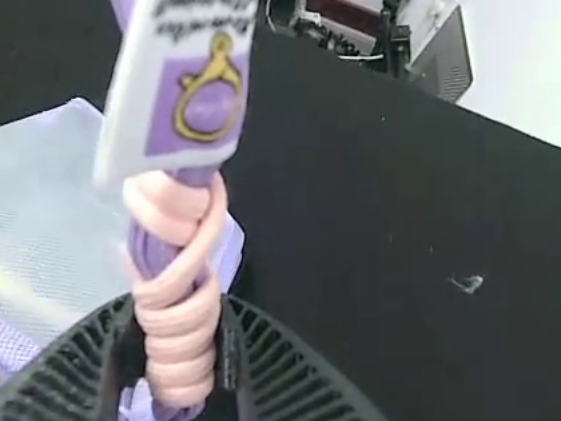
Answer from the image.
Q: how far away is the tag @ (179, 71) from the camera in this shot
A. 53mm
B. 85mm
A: B. 85mm
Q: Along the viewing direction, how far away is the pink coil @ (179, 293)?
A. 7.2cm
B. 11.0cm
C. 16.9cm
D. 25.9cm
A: B. 11.0cm
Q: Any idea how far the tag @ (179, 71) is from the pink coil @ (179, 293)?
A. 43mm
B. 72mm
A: A. 43mm
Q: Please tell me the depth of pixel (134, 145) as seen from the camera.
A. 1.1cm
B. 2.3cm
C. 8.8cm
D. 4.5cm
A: C. 8.8cm
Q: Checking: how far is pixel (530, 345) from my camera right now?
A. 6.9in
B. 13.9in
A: B. 13.9in
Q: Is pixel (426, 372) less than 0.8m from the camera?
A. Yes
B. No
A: A. Yes
